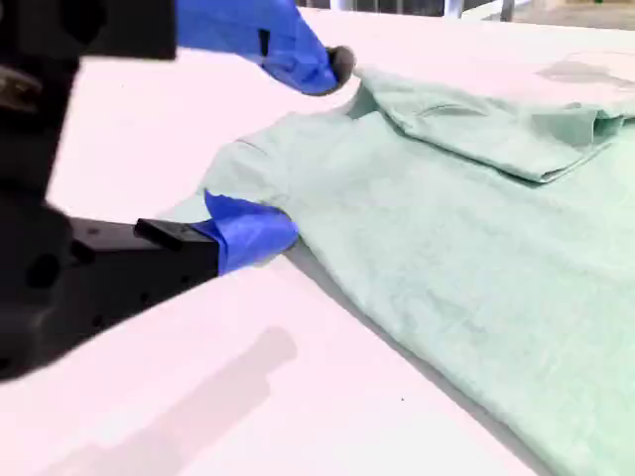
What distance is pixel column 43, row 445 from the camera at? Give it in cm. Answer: About 12.7cm.
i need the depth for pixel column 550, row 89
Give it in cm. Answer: About 26.0cm.
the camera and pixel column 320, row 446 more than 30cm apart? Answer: No.
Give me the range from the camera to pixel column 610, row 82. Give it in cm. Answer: About 25.7cm.
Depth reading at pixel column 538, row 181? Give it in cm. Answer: About 18.2cm.
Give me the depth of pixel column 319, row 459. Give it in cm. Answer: About 11.8cm.
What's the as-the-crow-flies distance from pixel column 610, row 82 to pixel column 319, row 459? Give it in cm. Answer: About 27.1cm.
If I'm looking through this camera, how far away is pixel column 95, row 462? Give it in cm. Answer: About 12.2cm.
